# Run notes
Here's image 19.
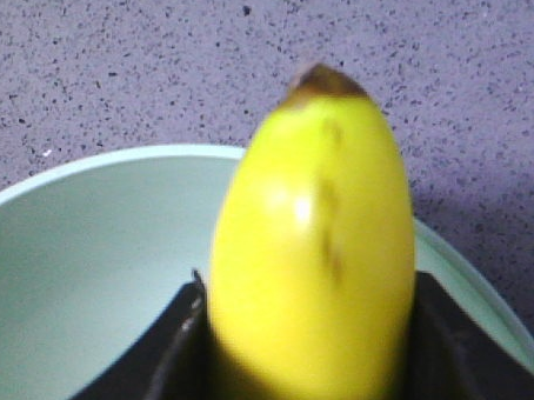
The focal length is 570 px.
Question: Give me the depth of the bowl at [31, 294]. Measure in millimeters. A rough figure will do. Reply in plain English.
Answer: From where the picture was taken, the bowl at [31, 294] is about 193 mm away.

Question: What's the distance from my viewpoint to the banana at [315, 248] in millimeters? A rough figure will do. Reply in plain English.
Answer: From the viewpoint of this photo, the banana at [315, 248] is 86 mm away.

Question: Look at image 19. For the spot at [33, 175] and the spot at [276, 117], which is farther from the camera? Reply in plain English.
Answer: Between the spot at [276, 117] and the spot at [33, 175], the one that lies farther from the camera is the spot at [33, 175].

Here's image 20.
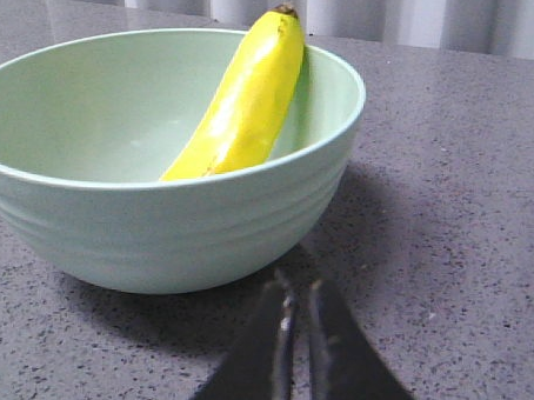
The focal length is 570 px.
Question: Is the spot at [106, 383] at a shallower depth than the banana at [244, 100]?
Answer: yes

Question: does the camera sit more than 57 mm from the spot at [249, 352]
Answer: yes

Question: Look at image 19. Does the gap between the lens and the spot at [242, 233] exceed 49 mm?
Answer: yes

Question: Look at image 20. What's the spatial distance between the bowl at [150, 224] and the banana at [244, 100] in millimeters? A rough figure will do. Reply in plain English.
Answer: The bowl at [150, 224] and the banana at [244, 100] sit about 121 mm from each other.

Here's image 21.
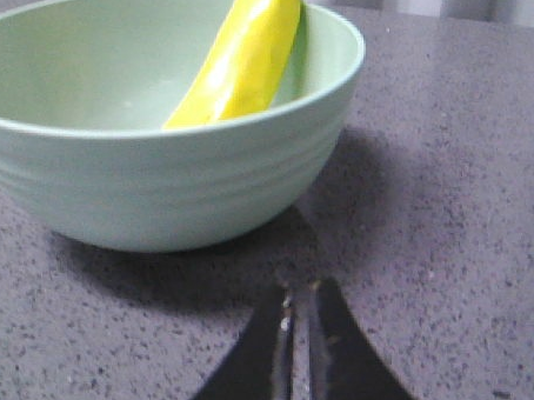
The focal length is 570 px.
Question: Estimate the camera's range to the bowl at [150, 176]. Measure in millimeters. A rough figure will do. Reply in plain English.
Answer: From the lens, the bowl at [150, 176] is about 209 mm away.

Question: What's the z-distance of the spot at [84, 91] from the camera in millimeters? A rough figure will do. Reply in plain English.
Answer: The camera is separated from the spot at [84, 91] by 350 mm.

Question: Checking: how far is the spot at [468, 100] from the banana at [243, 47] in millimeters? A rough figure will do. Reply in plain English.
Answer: From the spot at [468, 100] to the banana at [243, 47] it is 214 mm.

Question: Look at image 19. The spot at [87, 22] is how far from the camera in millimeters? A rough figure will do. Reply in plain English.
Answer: The z-distance from the camera to the spot at [87, 22] is 284 mm.

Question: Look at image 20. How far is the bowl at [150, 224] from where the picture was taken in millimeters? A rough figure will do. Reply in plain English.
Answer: From the lens, the bowl at [150, 224] is about 219 mm away.

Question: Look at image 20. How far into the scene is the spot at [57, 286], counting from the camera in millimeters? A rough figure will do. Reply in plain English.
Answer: The z-distance from the camera to the spot at [57, 286] is 306 mm.

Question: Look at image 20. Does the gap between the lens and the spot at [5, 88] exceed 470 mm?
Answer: no

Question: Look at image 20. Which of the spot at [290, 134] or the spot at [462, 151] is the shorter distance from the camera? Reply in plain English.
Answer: Between the spot at [290, 134] and the spot at [462, 151], the lens is nearest to the spot at [290, 134].

